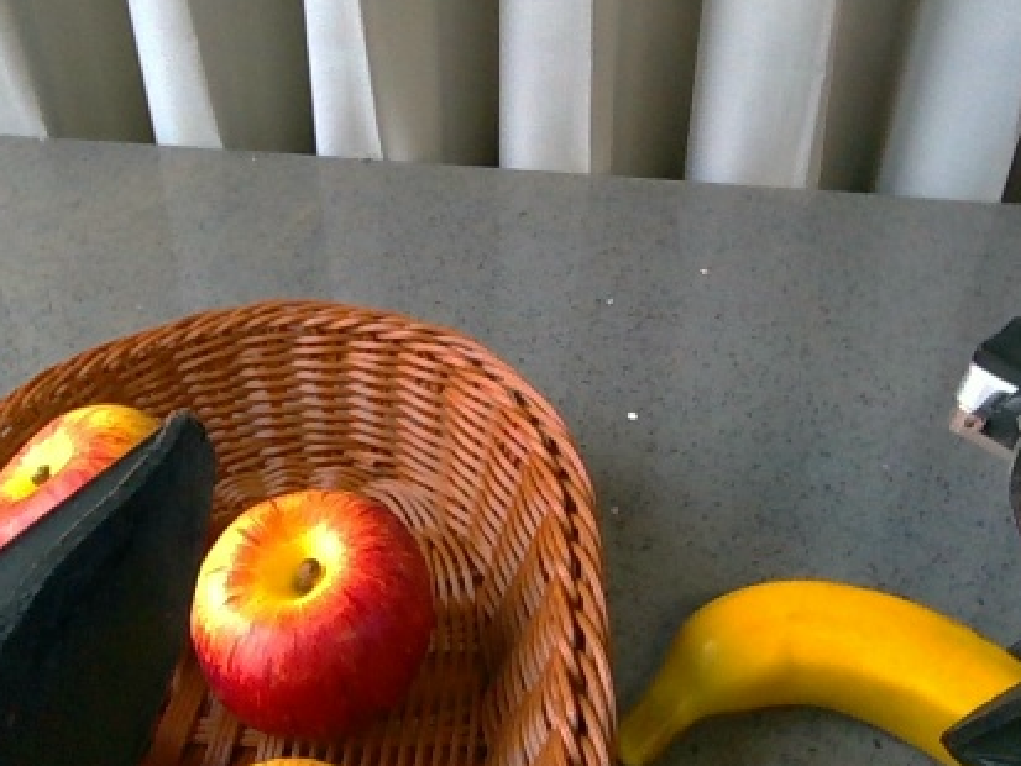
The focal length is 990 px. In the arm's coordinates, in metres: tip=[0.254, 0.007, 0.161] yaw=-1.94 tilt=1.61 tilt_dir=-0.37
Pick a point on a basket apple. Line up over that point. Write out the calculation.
Basket apple: pixel (312, 614)
Spot straight below the gripper: below the image
Error right in the image ≈ -0.059 m
Error up in the image ≈ 0.114 m
Image right, in the arm's axes = (cos(yaw), sin(yaw)) = (cos(-1.94), sin(-1.94)) = (-0.361, -0.933)
Image up, in the arm's axes = (-sin(yaw), cos(yaw)) = (0.933, -0.361)
Move = error right * image right + error up * image up = -0.059 * (-0.361, -0.933) + 0.114 * (0.933, -0.361) = (0.128, 0.014) m
Goal = tip + move = (0.254, 0.007) + (0.128, 0.014) = (0.382, 0.021) m
Length of the move = sqrt(0.128^2 + 0.014^2) = 0.129 m
Lined up before moving (within 0.02 m)? 0.129 >= 0.02, so no
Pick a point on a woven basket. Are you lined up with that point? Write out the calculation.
Woven basket: pixel (334, 396)
Spot straight below the gripper: below the image
Error right in the image ≈ -0.077 m
Error up in the image ≈ 0.257 m
Image right, in the arm's axes = (cos(yaw), sin(yaw)) = (cos(-1.94), sin(-1.94)) = (-0.361, -0.933)
Image up, in the arm's axes = (-sin(yaw), cos(yaw)) = (0.933, -0.361)
Move = error right * image right + error up * image up = -0.077 * (-0.361, -0.933) + 0.257 * (0.933, -0.361) = (0.268, -0.021) m
Goal = tip + move = (0.254, 0.007) + (0.268, -0.021) = (0.522, -0.014) m
Length of the move = sqrt(0.268^2 + (-0.021)^2) = 0.269 m
Lined up (within 0.02 m)? 0.269 >= 0.02, so no
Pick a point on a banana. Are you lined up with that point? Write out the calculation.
Banana: pixel (868, 656)
Spot straight below the gripper: below the image
Error right in the image ≈ 0.116 m
Error up in the image ≈ 0.141 m
Image right, in the arm's axes = (cos(yaw), sin(yaw)) = (cos(-1.94), sin(-1.94)) = (-0.361, -0.933)
Image up, in the arm's axes = (-sin(yaw), cos(yaw)) = (0.933, -0.361)
Move = error right * image right + error up * image up = 0.116 * (-0.361, -0.933) + 0.141 * (0.933, -0.361) = (0.090, -0.159) m
Goal = tip + move = (0.254, 0.007) + (0.090, -0.159) = (0.344, -0.152) m
Length of the move = sqrt(0.090^2 + (-0.159)^2) = 0.183 m
Lined up (within 0.02 m)? 0.183 >= 0.02, so no
